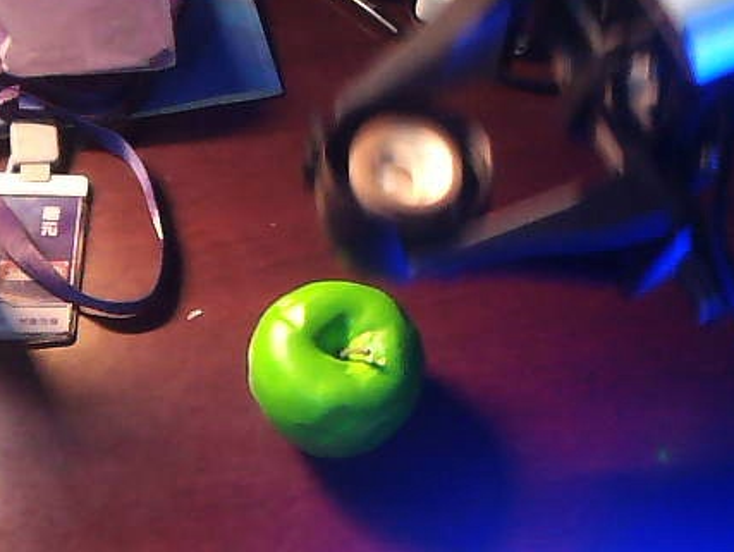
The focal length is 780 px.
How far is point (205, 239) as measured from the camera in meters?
0.445

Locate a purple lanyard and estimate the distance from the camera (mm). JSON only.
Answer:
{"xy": [18, 246], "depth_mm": 419}

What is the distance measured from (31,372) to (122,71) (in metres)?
0.190

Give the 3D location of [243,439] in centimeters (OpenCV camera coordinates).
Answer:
(-6.1, 8.1, 38.3)

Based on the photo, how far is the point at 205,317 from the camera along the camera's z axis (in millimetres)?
418

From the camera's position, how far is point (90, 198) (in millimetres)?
454

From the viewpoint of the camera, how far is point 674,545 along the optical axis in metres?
0.371

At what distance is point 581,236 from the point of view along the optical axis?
9.97 inches

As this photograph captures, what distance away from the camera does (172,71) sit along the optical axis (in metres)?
0.498

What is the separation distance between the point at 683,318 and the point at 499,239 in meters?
0.227

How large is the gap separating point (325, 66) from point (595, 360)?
0.848 feet

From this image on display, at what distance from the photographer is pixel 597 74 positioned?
0.272m

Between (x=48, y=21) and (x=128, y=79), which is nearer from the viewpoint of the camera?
(x=48, y=21)

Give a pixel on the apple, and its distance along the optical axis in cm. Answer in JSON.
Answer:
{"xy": [337, 367], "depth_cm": 33.2}

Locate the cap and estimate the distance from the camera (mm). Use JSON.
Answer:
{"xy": [403, 174], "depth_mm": 277}

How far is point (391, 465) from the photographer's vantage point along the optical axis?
1.252 feet

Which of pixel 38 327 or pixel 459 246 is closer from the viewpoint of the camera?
pixel 459 246

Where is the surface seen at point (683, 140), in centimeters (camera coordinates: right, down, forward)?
(10.4, -4.5, 26.1)

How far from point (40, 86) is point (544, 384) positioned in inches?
13.34

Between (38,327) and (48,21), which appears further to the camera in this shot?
(48,21)
